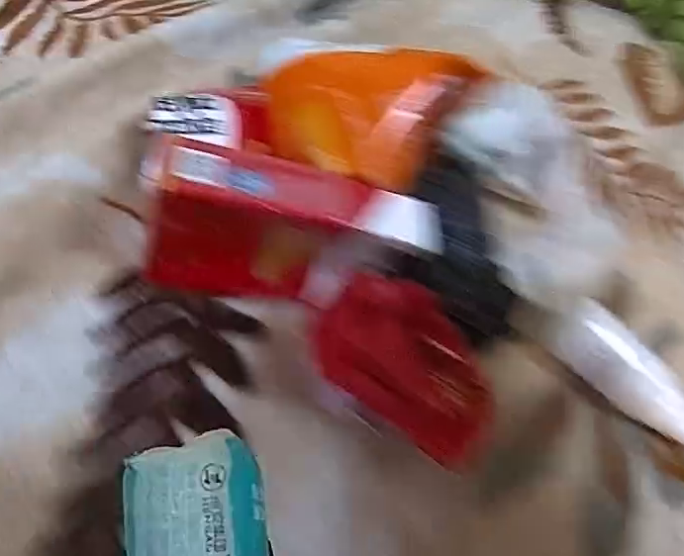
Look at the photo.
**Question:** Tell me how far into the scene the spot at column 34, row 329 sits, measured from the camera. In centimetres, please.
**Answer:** 18.5 centimetres

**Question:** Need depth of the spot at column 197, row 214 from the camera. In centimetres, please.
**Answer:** 18.2 centimetres

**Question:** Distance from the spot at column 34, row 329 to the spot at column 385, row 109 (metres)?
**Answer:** 0.140 metres

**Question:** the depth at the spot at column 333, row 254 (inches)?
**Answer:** 7.9 inches

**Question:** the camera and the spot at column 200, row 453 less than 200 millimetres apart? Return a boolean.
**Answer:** true

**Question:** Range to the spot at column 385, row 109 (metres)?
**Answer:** 0.202 metres

